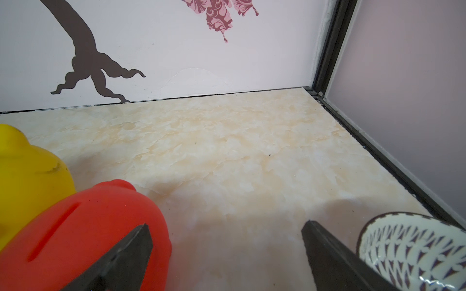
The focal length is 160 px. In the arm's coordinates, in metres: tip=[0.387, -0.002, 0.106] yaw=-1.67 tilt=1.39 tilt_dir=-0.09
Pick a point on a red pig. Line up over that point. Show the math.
Red pig: pixel (88, 234)
Where the gripper would land: (233, 286)
Error right in the image ≈ -0.081 m
Error up in the image ≈ -0.002 m
Image right, in the arm's axes = (cos(yaw), sin(yaw)) = (cos(-1.67), sin(-1.67)) = (-0.099, -0.995)
Image up, in the arm's axes = (-sin(yaw), cos(yaw)) = (0.995, -0.099)
Move = error right × image right + error up × image up = -0.081 × (-0.099, -0.995) + (-0.002) × (0.995, -0.099) = (0.006, 0.081) m
Target = tip + move = (0.387, -0.002) + (0.006, 0.081) = (0.393, 0.079) m
Distance to move = √(0.006² + 0.081²) = 0.081 m
Lined up before the move (within 0.02 m)? 0.081 ≥ 0.02, so no
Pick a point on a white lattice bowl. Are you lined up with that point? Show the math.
White lattice bowl: pixel (413, 252)
Where the gripper would land: (233, 286)
Error right in the image ≈ 0.137 m
Error up in the image ≈ 0.007 m
Image right, in the arm's axes = (cos(yaw), sin(yaw)) = (cos(-1.67), sin(-1.67)) = (-0.099, -0.995)
Image up, in the arm's axes = (-sin(yaw), cos(yaw)) = (0.995, -0.099)
Move = error right × image right + error up × image up = 0.137 × (-0.099, -0.995) + 0.007 × (0.995, -0.099) = (-0.007, -0.137) m
Target = tip + move = (0.387, -0.002) + (-0.007, -0.137) = (0.380, -0.139) m
Distance to move = √((-0.007)² + (-0.137)²) = 0.137 m
Lined up (within 0.02 m)? 0.137 ≥ 0.02, so no
